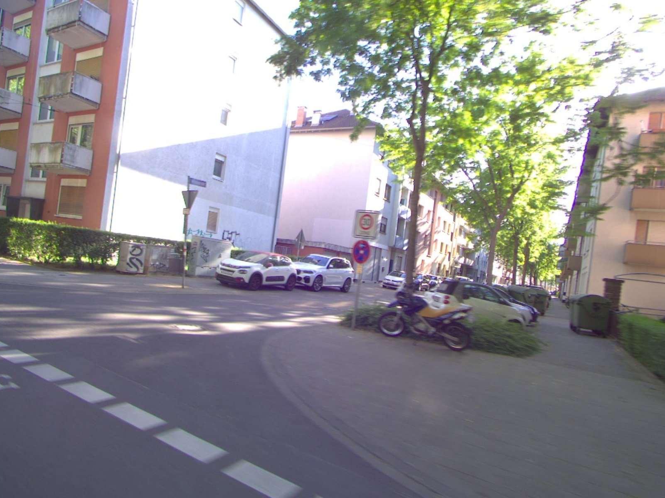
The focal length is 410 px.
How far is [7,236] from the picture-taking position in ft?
46.0

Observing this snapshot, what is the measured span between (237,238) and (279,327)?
15.3 meters

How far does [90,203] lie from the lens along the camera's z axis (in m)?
16.6

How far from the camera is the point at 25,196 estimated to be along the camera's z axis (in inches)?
770

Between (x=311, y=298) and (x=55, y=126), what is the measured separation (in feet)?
46.2

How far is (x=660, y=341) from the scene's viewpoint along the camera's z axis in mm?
7904

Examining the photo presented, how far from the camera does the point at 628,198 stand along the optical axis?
76.1ft

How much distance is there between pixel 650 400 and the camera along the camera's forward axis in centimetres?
634

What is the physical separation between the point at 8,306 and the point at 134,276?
24.5 ft

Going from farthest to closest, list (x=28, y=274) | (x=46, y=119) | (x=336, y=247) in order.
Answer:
(x=336, y=247) > (x=46, y=119) > (x=28, y=274)

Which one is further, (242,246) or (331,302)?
(242,246)

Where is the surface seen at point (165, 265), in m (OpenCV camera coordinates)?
(-6.46, 0.63, 15.47)

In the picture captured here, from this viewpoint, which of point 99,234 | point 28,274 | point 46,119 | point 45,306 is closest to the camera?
point 45,306

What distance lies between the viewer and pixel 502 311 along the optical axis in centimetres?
1265

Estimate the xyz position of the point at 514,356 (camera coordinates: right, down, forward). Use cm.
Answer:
(392, 226, 903)

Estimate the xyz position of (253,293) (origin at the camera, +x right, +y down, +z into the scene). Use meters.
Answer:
(-2.97, 1.60, 15.12)

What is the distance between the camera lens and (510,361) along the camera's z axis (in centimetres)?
840

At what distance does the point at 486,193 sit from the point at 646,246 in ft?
27.4

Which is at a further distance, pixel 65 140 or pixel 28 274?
pixel 65 140

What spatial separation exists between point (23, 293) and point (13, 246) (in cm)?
746

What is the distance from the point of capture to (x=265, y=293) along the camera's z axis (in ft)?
51.8

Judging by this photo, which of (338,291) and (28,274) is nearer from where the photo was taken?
(28,274)

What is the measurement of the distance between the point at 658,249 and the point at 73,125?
28.8 m
